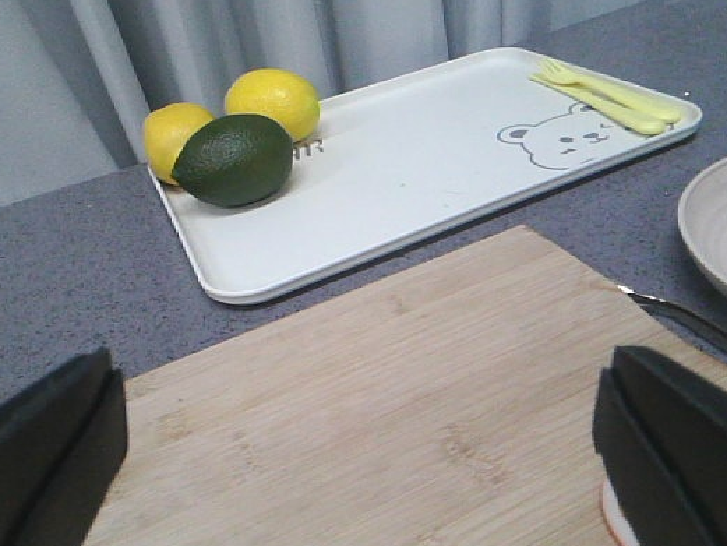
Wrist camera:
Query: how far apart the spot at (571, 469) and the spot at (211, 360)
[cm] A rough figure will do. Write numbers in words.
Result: Eighteen centimetres.
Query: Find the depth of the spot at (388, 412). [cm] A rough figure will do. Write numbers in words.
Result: Thirty centimetres.
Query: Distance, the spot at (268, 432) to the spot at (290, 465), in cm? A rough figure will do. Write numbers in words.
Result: Two centimetres.
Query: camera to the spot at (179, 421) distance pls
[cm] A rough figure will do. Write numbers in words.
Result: Thirty-one centimetres.
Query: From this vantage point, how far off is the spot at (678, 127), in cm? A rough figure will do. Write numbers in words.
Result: Forty-seven centimetres.
